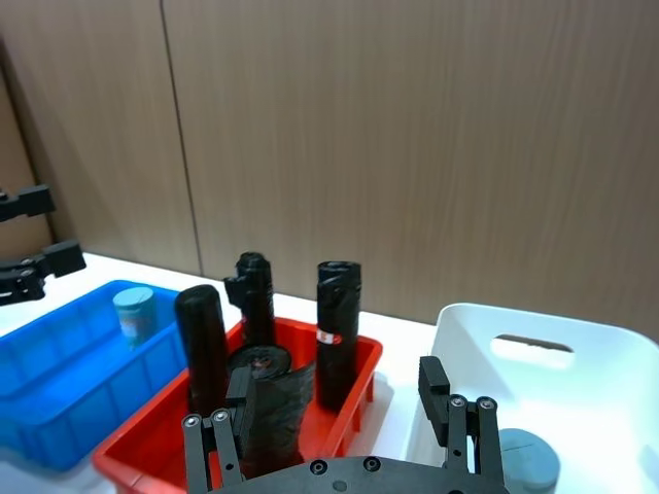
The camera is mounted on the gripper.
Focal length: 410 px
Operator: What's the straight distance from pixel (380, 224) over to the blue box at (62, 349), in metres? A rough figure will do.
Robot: 0.46 metres.
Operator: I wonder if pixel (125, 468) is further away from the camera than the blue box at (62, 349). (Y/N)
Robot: N.
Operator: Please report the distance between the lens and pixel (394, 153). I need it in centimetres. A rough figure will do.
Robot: 54 centimetres.
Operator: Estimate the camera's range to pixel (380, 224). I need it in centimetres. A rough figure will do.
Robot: 59 centimetres.
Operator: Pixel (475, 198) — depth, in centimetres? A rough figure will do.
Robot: 52 centimetres.
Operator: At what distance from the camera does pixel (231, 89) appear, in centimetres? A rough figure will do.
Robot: 60 centimetres.
